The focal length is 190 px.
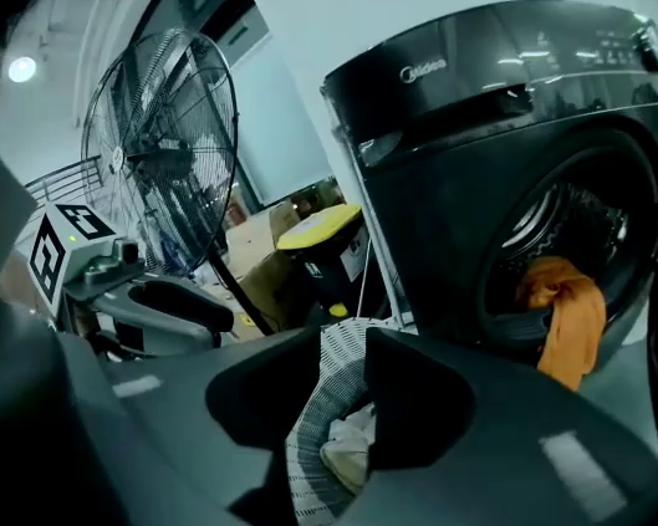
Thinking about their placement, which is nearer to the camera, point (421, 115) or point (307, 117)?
point (421, 115)

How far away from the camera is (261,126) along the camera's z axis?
1.195m

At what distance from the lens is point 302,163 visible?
4.165 ft

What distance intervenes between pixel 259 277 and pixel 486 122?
3.267ft

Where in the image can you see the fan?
[168,147]

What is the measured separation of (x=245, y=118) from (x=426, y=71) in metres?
1.656

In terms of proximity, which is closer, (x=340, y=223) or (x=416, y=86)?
(x=416, y=86)

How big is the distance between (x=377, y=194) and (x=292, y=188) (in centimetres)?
137.2

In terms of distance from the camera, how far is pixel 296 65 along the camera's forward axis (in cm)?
63.7

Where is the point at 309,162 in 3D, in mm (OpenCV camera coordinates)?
(-157, -732, 1249)

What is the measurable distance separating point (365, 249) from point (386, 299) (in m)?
0.263

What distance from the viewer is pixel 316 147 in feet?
3.808

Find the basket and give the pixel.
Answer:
(312,427)

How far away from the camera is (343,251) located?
0.802 m

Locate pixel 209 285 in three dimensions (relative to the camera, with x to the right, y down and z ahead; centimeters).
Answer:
(-72.8, 15.1, 106.7)

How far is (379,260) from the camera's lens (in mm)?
523

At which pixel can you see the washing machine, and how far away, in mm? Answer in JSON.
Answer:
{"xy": [510, 147], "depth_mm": 111}

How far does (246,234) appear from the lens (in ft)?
3.872

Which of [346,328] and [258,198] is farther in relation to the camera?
[258,198]

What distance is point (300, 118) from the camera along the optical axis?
107.1 cm
